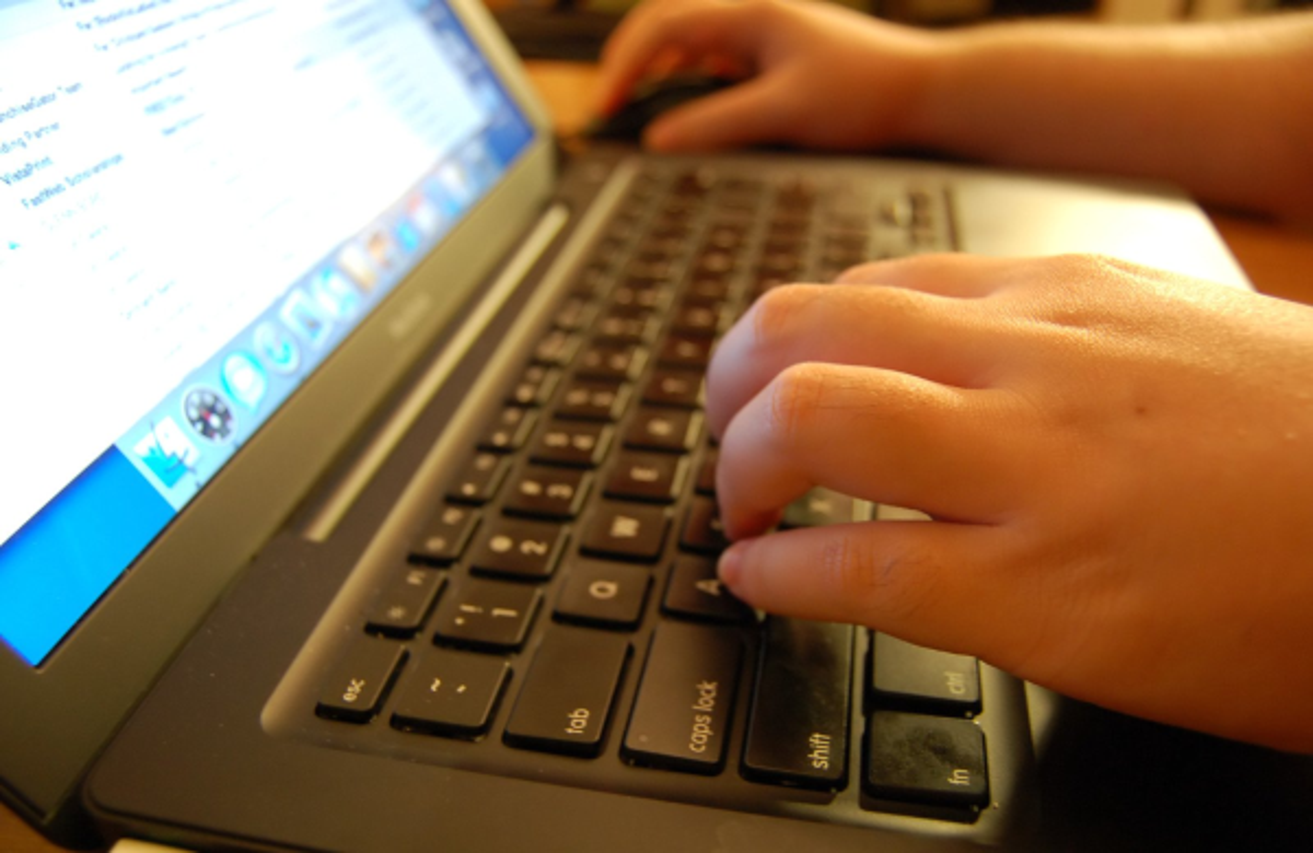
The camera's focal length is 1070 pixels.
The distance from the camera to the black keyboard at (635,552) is 21 centimeters.
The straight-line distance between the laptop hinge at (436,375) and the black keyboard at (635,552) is 9 centimeters.
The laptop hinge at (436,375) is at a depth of 27 centimeters.
